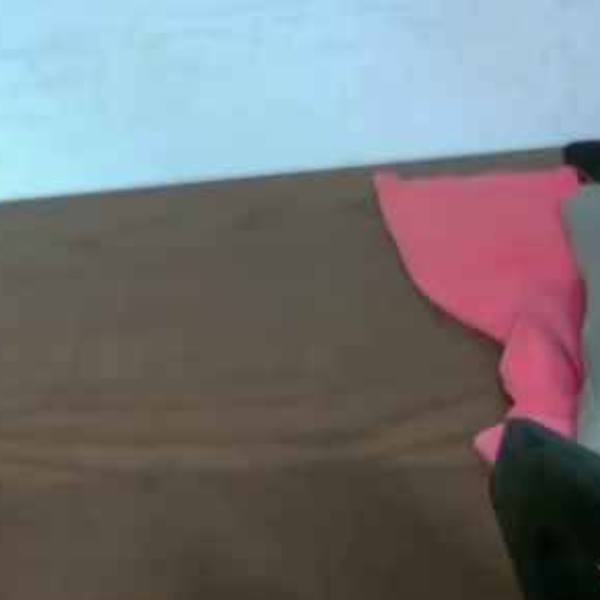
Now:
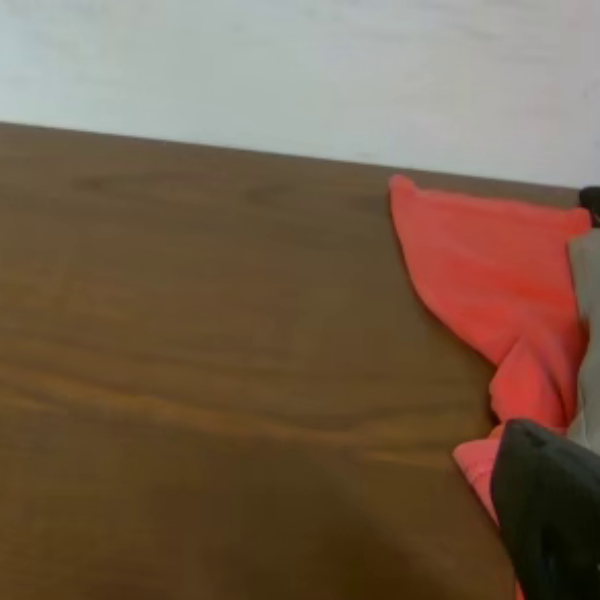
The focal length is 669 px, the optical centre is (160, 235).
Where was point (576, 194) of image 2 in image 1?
[560, 152]
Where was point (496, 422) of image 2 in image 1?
[510, 403]
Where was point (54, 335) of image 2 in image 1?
[73, 404]
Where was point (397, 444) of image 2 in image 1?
[419, 445]
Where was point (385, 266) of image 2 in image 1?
[381, 266]
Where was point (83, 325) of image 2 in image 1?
[99, 388]
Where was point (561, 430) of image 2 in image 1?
[574, 401]
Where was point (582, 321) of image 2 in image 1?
[581, 282]
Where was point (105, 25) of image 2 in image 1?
[69, 91]
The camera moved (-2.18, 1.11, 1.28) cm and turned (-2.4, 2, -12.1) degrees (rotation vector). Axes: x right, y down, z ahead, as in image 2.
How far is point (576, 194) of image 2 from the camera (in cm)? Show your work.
Same point in image 1: (560, 152)
Lens distortion: small
With the camera's turn undone = (560, 152) rotated by (2.4, -2, 12.1) degrees = (542, 208)
Disparity in x = 542 - 576 = -34 px
Pixels from centre = 542 - 160 = 382 px
Depth = (focal length * move right - pixels from centre * move ahead) / disparity = (669 * (-2.18) - 382 * 1.28) / (-34) = (-1458.42 - 488.96) / (-34) = -1947.38 / (-34) = 57.3 cm
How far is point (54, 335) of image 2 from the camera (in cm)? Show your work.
Same point in image 1: (73, 404)
Lens distortion: small
With the camera's turn undone = (73, 404) rotated by (2.4, -2, 12.1) degrees = (20, 351)
Disparity in x = 20 - 54 = -34 px
Pixels from centre = 20 - 160 = -140 px
Depth = (focal length * move right - pixels from centre * move ahead) / disparity = (669 * (-2.18) - (-140) * 1.28) / (-34) = (-1458.42 - (-179.2)) / (-34) = -1279.22 / (-34) = 37.6 cm
